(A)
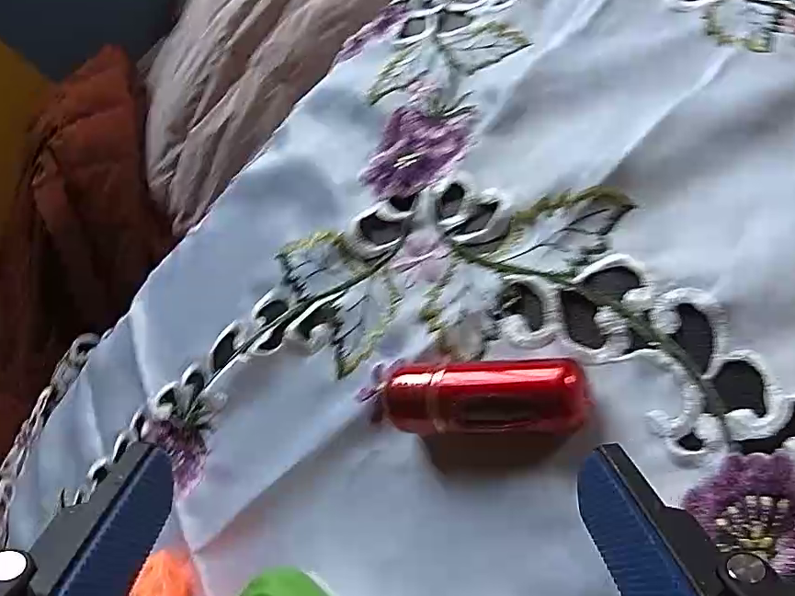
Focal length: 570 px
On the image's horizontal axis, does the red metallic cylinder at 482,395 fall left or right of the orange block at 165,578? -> Right.
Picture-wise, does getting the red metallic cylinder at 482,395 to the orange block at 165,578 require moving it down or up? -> Down.
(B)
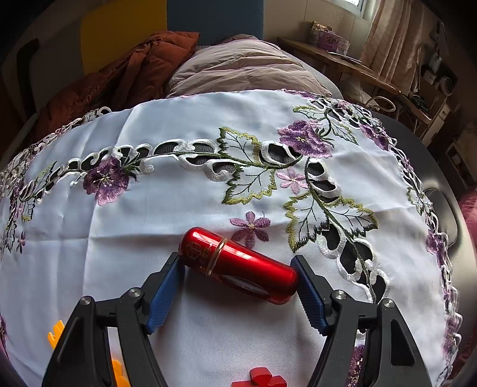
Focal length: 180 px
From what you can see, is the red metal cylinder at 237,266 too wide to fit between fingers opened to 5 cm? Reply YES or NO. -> NO.
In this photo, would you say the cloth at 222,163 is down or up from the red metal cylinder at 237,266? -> Up.
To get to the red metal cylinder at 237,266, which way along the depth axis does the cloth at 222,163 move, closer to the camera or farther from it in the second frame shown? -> Closer.
